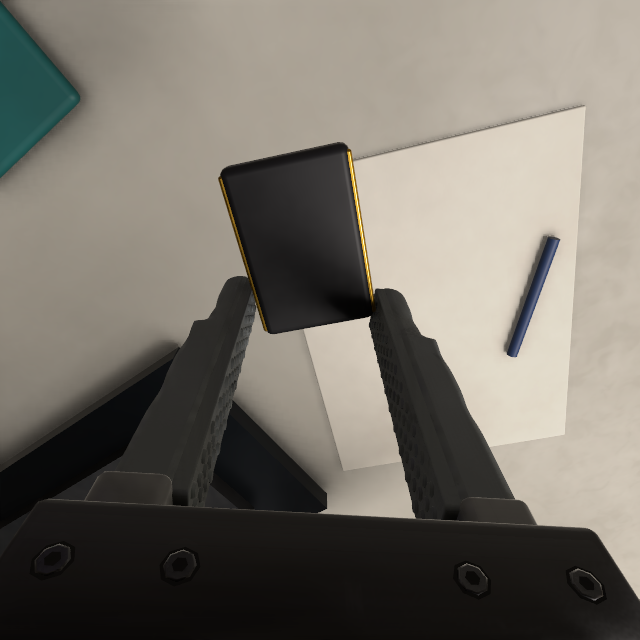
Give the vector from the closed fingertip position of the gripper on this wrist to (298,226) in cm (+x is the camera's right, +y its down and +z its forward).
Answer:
(-0.5, -2.4, -2.7)

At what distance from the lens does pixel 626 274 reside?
0.458m

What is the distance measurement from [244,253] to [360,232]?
40mm

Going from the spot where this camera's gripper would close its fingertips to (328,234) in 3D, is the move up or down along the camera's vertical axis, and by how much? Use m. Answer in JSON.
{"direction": "up", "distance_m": 0.022}

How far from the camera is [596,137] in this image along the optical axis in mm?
393

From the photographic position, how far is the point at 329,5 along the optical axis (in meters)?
0.345

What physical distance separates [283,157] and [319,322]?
0.059m

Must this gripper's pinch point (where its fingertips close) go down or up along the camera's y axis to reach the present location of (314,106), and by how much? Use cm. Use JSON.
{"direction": "up", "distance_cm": 18.3}

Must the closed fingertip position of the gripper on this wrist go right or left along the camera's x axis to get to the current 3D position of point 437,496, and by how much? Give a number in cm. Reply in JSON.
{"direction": "right", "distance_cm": 2.5}

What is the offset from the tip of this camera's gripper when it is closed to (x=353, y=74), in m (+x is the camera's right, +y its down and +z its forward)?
(0.031, -0.205, 0.200)

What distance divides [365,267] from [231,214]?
4.9cm

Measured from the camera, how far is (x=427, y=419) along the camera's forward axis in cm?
9.8

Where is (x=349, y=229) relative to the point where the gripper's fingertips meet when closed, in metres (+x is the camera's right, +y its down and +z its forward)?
(0.012, -0.023, -0.026)

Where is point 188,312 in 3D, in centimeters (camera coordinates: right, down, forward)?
(-14.7, -0.8, 47.7)

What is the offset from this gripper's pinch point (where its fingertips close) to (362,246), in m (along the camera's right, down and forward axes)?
(0.017, -0.018, -0.023)

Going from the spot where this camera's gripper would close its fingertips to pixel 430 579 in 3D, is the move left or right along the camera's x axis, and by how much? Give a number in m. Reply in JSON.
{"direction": "right", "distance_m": 0.016}

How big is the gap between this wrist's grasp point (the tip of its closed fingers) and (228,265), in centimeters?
30.2

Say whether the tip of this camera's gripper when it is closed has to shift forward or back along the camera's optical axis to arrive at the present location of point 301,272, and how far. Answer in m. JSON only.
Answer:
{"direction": "back", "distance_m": 0.019}

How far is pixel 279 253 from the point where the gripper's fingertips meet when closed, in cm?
3.0

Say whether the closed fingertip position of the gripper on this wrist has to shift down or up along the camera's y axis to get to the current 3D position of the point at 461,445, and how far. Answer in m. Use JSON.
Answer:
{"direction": "down", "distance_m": 0.034}
